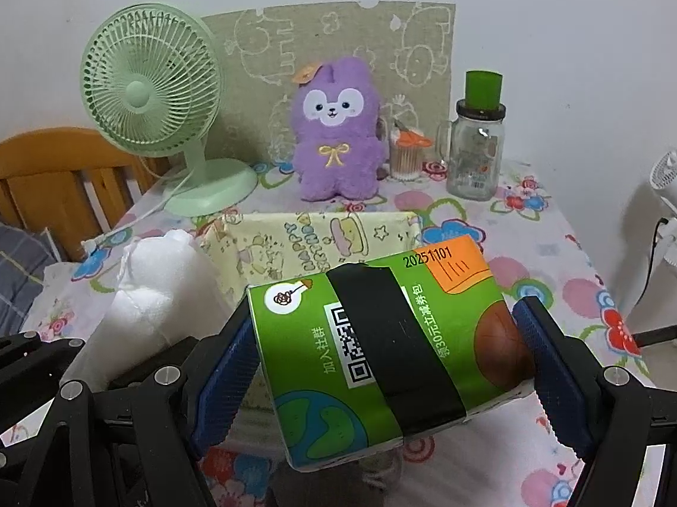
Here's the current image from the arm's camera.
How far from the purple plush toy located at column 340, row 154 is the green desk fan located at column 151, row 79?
Around 28.1 cm.

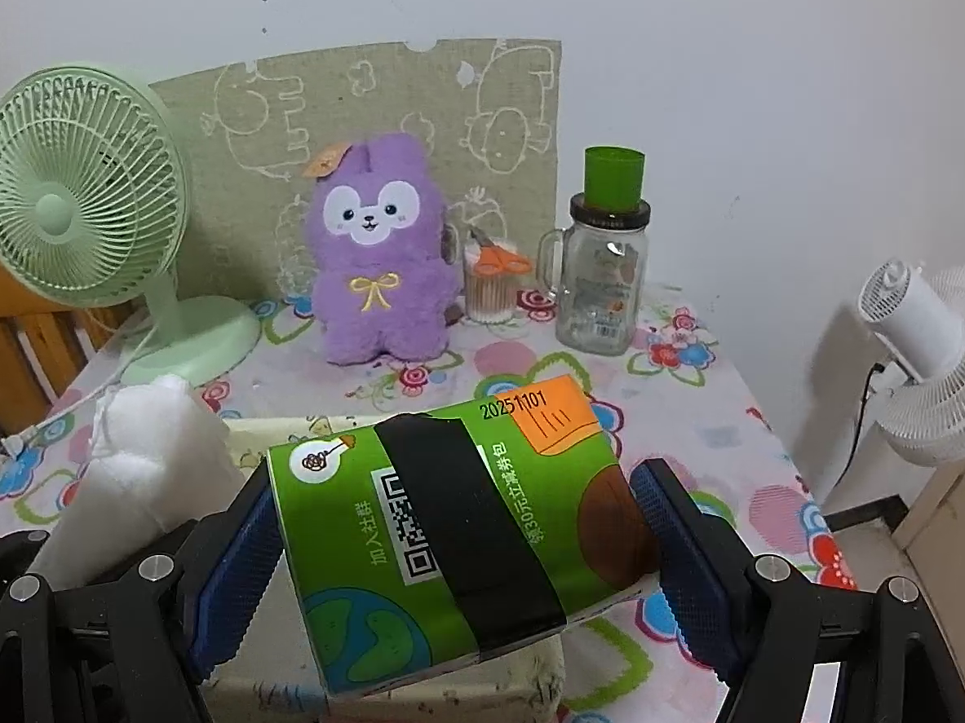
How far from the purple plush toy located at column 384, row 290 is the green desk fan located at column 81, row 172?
Around 27.8 cm.

